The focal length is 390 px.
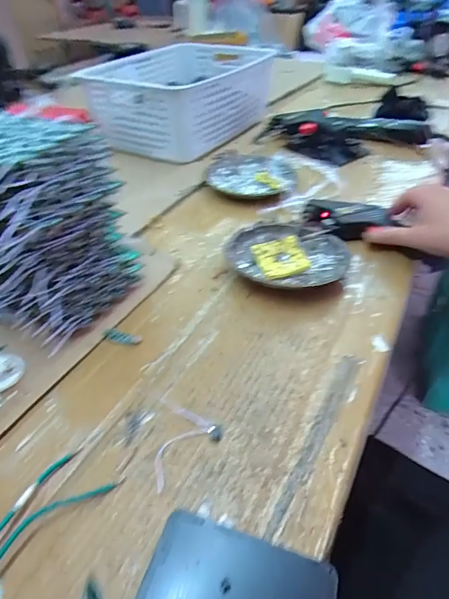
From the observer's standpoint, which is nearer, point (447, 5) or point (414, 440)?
point (414, 440)

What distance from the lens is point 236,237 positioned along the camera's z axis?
49.5 centimetres

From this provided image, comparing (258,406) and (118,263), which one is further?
(118,263)

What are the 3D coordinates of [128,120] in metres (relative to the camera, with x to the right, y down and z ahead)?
(-0.170, -0.315, 0.682)

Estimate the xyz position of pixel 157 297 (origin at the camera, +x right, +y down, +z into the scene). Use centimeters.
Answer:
(-7.6, -0.3, 43.9)

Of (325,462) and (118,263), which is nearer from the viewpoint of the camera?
(325,462)

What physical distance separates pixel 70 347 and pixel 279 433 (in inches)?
8.28

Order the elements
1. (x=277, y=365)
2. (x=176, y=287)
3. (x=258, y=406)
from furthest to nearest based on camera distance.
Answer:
(x=176, y=287) → (x=277, y=365) → (x=258, y=406)

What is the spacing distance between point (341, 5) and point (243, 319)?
165.1 cm

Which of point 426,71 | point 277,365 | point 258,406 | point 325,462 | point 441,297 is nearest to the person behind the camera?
point 325,462

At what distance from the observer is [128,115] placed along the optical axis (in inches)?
26.56

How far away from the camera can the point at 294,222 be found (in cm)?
53.5

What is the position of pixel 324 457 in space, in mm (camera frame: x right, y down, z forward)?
(76, 120, 295)

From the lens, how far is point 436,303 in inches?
41.40

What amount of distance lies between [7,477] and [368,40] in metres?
1.54

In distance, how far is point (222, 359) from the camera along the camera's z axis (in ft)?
1.21

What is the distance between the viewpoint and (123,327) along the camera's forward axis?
1.314ft

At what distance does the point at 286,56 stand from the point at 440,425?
1336 mm

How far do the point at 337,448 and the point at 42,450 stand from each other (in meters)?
0.23

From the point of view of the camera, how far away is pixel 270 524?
10.25 inches

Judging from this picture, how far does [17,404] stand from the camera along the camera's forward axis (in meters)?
0.33

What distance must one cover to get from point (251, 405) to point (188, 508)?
0.10 m

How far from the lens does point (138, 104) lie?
64.5 cm
